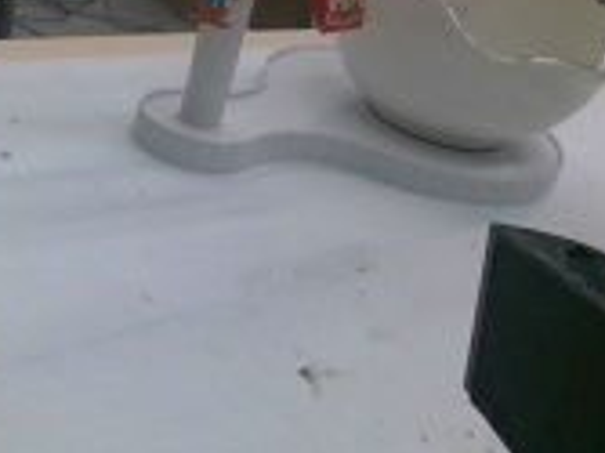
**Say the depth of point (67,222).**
approx. 28.1 cm

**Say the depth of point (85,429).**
approx. 19.9 cm

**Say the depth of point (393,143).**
approx. 40.4 cm

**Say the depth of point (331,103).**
approx. 42.9 cm

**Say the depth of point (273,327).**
approx. 26.6 cm

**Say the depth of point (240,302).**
approx. 27.2 cm

